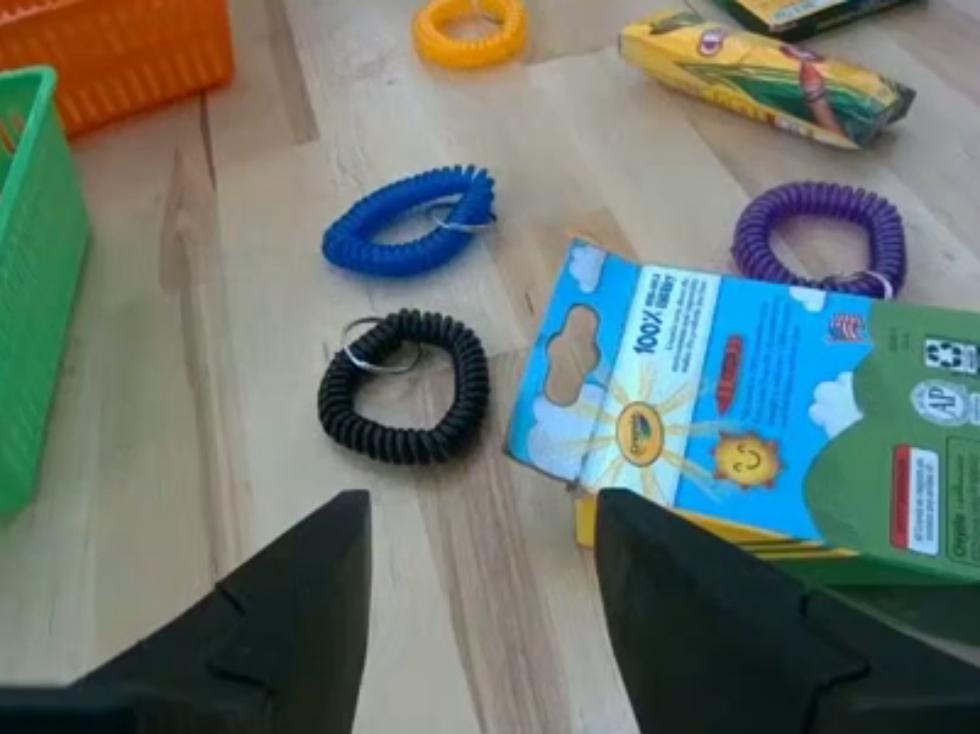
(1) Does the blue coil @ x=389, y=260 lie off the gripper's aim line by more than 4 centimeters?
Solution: No.
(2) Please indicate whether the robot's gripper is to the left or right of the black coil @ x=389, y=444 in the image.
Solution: right
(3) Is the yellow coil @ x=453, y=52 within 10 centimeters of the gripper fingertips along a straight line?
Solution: No.
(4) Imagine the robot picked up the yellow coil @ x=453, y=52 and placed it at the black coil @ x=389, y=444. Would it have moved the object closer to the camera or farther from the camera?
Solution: closer
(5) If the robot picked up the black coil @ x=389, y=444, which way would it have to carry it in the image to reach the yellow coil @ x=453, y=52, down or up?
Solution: up
